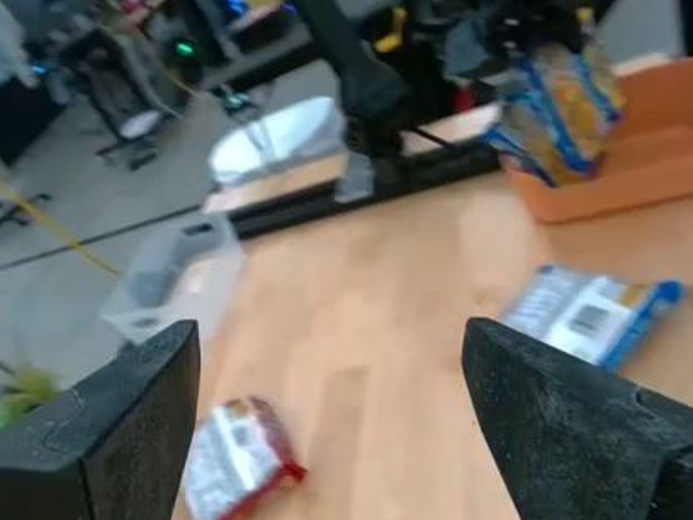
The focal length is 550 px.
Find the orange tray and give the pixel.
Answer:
(656, 158)

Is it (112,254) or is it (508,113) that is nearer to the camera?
(508,113)

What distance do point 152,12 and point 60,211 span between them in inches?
81.74

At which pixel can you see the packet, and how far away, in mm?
[554, 101], 532 mm

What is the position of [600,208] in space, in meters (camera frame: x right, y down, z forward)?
(0.253, -0.052, 0.583)

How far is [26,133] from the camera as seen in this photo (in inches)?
212.47

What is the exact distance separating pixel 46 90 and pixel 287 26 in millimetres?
5470

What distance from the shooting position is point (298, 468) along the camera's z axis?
477mm

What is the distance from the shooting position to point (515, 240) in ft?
2.036

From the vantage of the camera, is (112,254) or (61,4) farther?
(61,4)

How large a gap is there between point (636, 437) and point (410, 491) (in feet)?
1.361

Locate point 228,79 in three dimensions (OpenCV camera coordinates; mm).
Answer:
(-248, -379, 1127)

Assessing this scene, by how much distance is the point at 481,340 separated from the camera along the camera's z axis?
0.335 feet

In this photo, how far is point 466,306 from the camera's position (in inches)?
22.60

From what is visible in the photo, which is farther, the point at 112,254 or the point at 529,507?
the point at 112,254

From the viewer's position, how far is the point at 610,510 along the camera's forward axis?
0.230ft

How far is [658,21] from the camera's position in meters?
0.666

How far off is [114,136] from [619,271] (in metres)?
4.621

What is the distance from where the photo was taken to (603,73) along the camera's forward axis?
56.0cm
